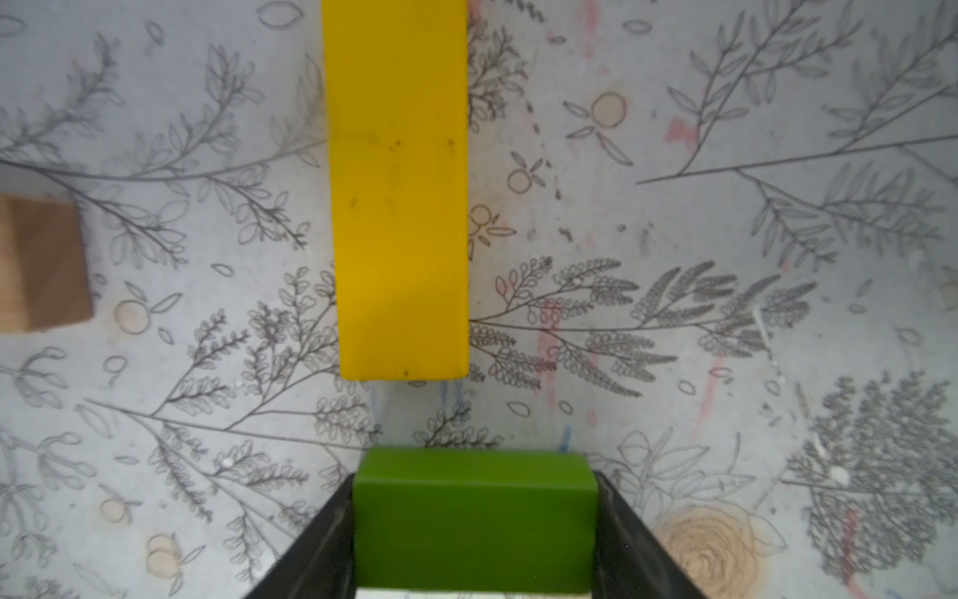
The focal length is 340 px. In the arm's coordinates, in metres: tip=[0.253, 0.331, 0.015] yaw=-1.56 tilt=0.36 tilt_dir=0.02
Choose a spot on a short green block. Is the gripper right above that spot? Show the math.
Short green block: pixel (467, 520)
Where the gripper would land: (476, 491)
Gap right in the picture ~ -0.002 m
Gap up in the picture ~ 0.002 m
Picture right, in the arm's axes = (cos(yaw), sin(yaw)) = (cos(-1.56), sin(-1.56)) = (0.011, -1.000)
Picture up, in the arm's axes = (-sin(yaw), cos(yaw)) = (1.000, 0.011)
Move = gap right * picture right + gap up * picture up = -0.002 * (0.011, -1.000) + 0.002 * (1.000, 0.011) = (0.002, 0.002) m
Target = tip + move = (0.253, 0.331) + (0.002, 0.002) = (0.255, 0.333) m
Distance to move = sqrt(0.002**2 + 0.002**2) = 0.003 m
Lined up (within 0.02 m)? 0.003 < 0.02, so yes
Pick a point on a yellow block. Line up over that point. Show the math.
Yellow block: pixel (394, 44)
Where the gripper would land: (476, 491)
Gap right in the picture ~ -0.017 m
Gap up in the picture ~ 0.101 m
Picture right, in the arm's axes = (cos(yaw), sin(yaw)) = (cos(-1.56), sin(-1.56)) = (0.011, -1.000)
Picture up, in the arm's axes = (-sin(yaw), cos(yaw)) = (1.000, 0.011)
Move = gap right * picture right + gap up * picture up = -0.017 * (0.011, -1.000) + 0.101 * (1.000, 0.011) = (0.101, 0.018) m
Target = tip + move = (0.253, 0.331) + (0.101, 0.018) = (0.354, 0.349) m
Distance to move = sqrt(0.101**2 + 0.018**2) = 0.103 m
Already lined up (within 0.02 m)? 0.103 >= 0.02, so no
